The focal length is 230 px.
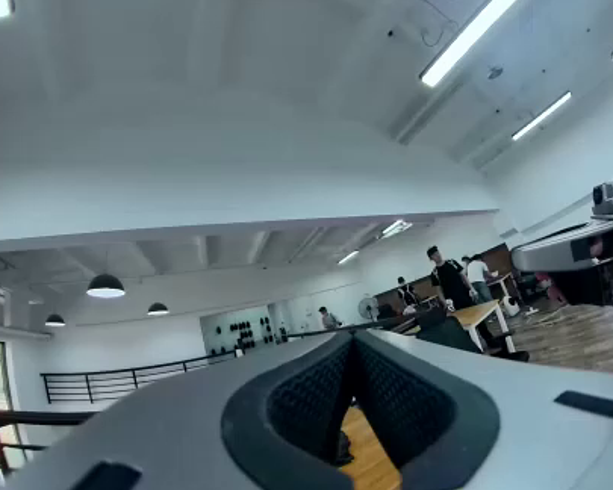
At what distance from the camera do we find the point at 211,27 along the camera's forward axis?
4.922ft

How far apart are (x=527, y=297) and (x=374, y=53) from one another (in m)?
5.890

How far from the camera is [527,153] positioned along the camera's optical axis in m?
3.285

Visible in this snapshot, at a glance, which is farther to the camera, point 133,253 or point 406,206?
point 133,253

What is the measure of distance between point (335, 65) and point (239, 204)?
6.128 feet

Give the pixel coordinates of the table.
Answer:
[370, 457]

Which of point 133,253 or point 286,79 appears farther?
point 133,253

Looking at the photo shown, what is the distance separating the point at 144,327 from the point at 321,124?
7084 mm

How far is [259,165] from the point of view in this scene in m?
2.097

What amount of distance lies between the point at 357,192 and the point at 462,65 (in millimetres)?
2274

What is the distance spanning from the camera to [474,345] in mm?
1768

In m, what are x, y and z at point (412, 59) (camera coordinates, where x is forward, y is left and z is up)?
(2.021, -1.196, 2.219)

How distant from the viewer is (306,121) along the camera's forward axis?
8.453 ft

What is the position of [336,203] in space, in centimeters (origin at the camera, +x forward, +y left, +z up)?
(226.8, -30.1, 42.2)

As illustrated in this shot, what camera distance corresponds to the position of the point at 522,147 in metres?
3.343

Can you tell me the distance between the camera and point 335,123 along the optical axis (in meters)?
2.770

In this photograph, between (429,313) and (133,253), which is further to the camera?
(133,253)

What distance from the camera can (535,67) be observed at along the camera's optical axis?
5.868 ft
